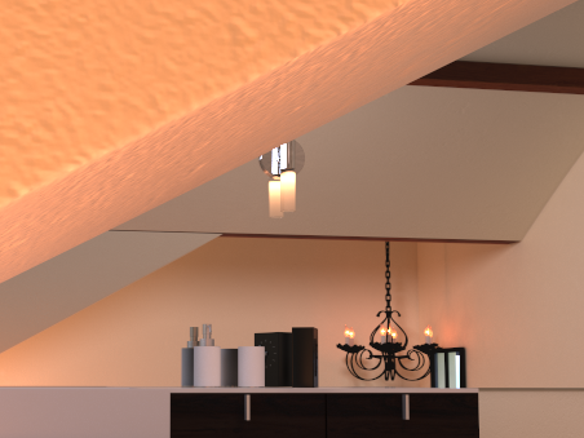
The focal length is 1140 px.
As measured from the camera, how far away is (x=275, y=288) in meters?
3.27

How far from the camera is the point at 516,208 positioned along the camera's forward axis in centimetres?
351

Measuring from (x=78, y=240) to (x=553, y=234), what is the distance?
121 inches

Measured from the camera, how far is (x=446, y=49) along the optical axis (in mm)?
660

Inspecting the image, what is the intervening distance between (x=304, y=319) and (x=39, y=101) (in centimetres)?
298

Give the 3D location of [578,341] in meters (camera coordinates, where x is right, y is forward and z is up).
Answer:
(0.85, 3.50, -0.37)

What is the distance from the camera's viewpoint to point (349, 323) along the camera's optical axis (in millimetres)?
3314

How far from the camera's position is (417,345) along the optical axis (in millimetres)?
3362

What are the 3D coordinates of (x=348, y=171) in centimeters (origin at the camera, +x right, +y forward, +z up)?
(16, 339, 14)

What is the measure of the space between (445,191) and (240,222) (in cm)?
63

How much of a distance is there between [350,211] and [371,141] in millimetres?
222

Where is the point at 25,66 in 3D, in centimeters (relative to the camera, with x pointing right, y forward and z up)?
(-7, 32, 4)

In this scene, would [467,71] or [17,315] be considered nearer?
[17,315]

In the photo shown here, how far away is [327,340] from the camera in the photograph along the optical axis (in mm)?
3289

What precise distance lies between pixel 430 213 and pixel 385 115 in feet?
1.05

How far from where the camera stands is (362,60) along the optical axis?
446 mm

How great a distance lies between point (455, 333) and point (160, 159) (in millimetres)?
3061

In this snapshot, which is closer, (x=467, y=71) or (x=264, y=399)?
(x=264, y=399)

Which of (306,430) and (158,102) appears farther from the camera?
(306,430)

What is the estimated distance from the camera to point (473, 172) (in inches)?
138

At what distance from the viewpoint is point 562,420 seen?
3.47 m

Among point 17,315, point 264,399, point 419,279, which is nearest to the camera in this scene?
point 264,399

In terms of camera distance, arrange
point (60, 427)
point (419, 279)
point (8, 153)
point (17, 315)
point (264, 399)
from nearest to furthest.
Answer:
1. point (8, 153)
2. point (60, 427)
3. point (264, 399)
4. point (17, 315)
5. point (419, 279)
